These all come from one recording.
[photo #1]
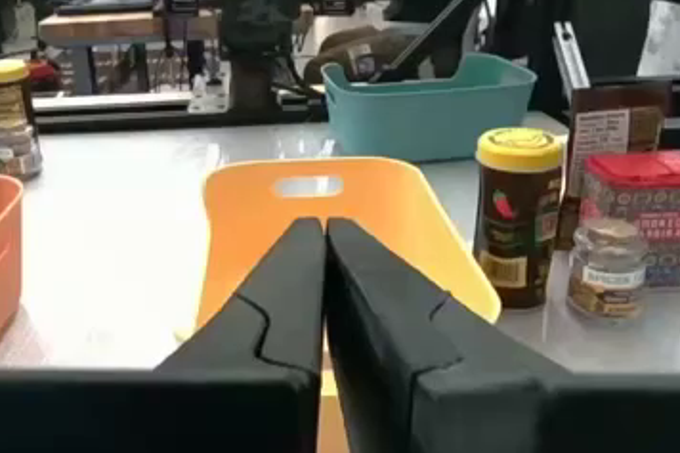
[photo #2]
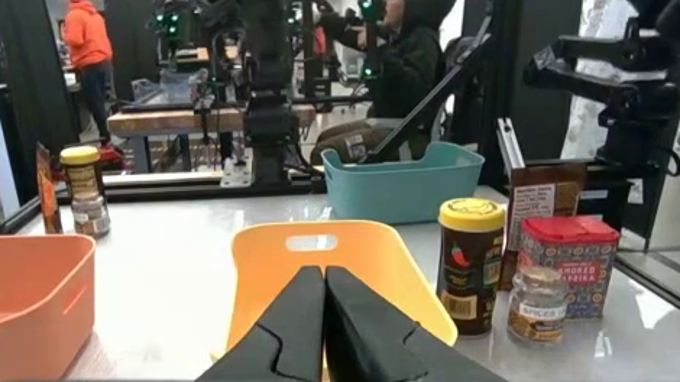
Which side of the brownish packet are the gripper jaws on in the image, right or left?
Left.
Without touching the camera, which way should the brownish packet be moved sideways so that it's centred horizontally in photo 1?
Left.
